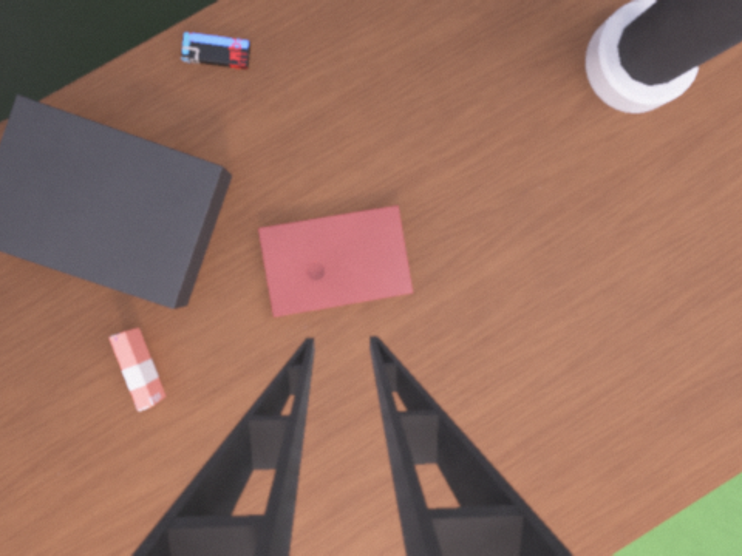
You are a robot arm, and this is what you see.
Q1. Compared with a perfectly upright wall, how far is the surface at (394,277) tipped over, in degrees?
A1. 90

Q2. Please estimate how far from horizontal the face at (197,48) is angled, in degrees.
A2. 0

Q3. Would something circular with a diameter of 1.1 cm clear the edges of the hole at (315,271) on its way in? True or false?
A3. true

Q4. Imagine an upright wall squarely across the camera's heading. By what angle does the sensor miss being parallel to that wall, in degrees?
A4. 84

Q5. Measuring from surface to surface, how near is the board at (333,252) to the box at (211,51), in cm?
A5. 13.7

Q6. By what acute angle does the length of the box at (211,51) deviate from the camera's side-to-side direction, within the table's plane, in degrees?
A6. 6

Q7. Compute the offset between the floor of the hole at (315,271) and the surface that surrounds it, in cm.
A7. 0.5

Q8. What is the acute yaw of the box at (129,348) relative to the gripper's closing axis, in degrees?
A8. 71

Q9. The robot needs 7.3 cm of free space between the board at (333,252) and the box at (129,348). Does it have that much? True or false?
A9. true

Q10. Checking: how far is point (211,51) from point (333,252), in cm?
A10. 19.8

